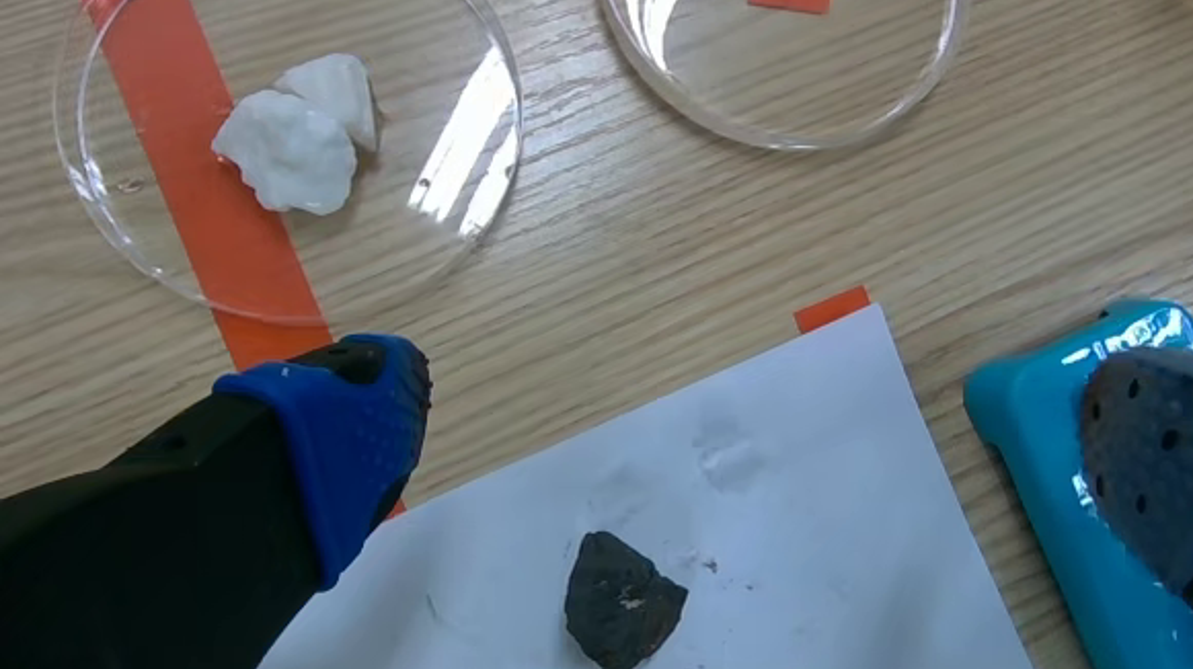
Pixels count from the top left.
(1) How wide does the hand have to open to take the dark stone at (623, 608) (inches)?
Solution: Roughly 0.9 in.
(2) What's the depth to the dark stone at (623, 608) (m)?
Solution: Maybe 0.162 m.
